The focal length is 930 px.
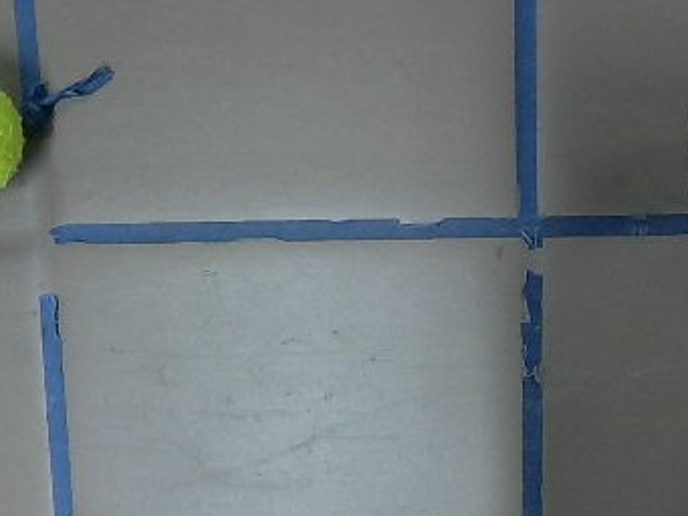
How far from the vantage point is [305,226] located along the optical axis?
45.9cm

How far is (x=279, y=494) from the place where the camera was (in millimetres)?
477

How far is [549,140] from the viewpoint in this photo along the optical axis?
0.438 meters

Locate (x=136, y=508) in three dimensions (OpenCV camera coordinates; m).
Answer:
(-0.106, 0.129, 0.489)

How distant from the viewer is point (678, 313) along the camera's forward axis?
0.439 metres

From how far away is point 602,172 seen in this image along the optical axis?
437 mm

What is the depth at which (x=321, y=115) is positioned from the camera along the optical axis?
0.452 m

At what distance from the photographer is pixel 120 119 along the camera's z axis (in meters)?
0.466

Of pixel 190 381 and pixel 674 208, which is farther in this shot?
pixel 190 381

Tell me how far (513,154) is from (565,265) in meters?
0.059

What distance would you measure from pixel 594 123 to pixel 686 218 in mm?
63

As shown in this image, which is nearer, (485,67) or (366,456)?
(485,67)

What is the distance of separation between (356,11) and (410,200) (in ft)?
0.304

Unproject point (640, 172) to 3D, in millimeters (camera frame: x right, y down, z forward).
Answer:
(141, -41, 434)

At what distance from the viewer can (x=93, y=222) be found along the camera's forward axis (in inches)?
18.65

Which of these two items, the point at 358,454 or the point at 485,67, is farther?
the point at 358,454

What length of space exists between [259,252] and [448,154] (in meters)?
0.105

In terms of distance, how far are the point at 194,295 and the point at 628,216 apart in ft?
0.707

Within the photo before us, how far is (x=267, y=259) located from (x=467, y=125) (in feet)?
0.384

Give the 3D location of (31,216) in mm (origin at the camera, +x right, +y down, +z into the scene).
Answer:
(-153, -20, 478)

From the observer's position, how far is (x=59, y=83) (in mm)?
468
